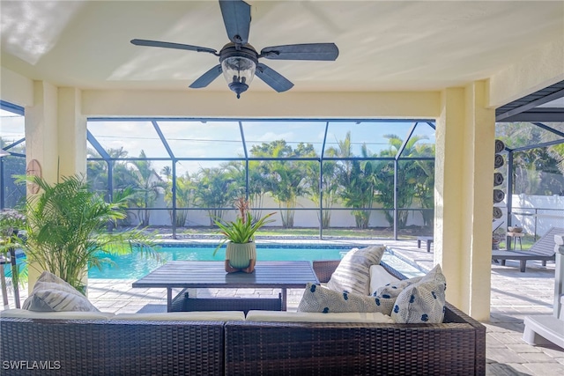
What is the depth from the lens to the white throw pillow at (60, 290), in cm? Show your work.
Edges: (22, 309), (97, 309)
Real size across the line of sight ≈ 38.4 cm
Size in pixels = 97 - 22 = 75 px
Focal length ≈ 320 px
Distance = focal length * real size / size in pixels = 320 * 38.4 / 75 = 163.8 cm
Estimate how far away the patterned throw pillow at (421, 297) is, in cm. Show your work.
Edges: (436, 264), (436, 323)
Real size across the line of sight ≈ 28.2 cm
Size in pixels = 323 - 264 = 59 px
Distance = focal length * real size / size in pixels = 320 * 28.2 / 59 = 152.9 cm
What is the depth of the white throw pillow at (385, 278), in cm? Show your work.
Edges: (370, 281), (400, 281)
Real size across the line of sight ≈ 24.5 cm
Size in pixels = 400 - 370 = 30 px
Distance = focal length * real size / size in pixels = 320 * 24.5 / 30 = 261.3 cm
